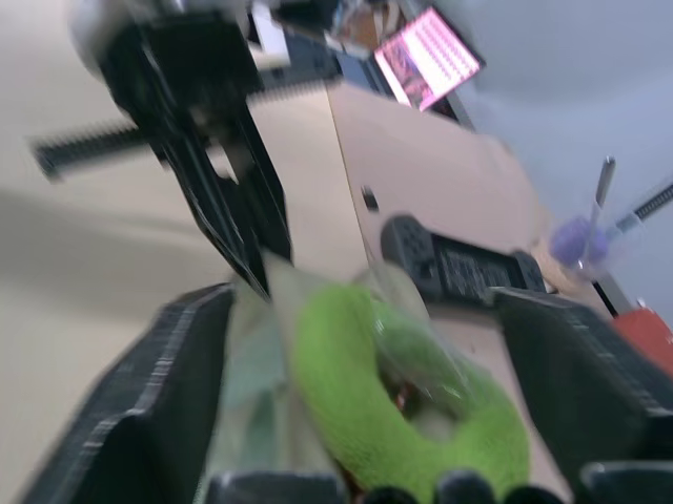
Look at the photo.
Guess how far the surface at (x=449, y=42) is from the lens. No need to be exact. 961 mm
Guess how far the surface at (x=217, y=389) is from the lens. No need to be exact. 81 mm
Guess how far the surface at (x=177, y=359) is from the lens. No need to be exact. 66 mm
Guess how far the surface at (x=315, y=74) is from the lens. No need to be exact. 185 mm
Guess how far the surface at (x=574, y=360) is from the lens. No need to be exact. 71 mm
Guess how far the surface at (x=531, y=296) is from the lens. No need to be exact. 90 mm
how far between the surface at (x=315, y=74) and the surface at (x=449, y=42)
No need to be exact. 922 mm
